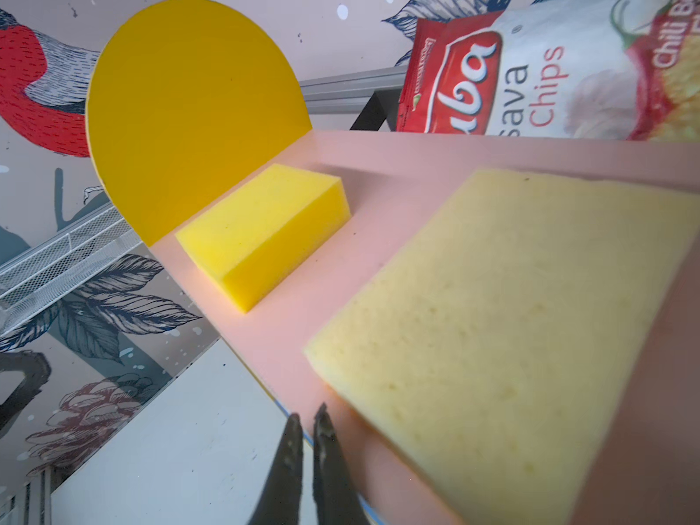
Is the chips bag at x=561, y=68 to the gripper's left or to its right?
right
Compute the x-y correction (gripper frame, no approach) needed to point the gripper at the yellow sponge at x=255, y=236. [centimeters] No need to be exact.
left by 3 cm, then up by 3 cm
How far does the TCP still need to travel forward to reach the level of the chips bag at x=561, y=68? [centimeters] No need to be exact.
approximately 14 cm
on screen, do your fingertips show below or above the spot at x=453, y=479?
above
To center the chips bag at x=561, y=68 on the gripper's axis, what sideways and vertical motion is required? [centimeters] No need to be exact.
right by 15 cm, then up by 10 cm
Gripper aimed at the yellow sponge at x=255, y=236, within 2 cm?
no
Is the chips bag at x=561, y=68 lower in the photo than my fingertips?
no
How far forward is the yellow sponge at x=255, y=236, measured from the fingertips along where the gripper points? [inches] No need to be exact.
approximately 3 in
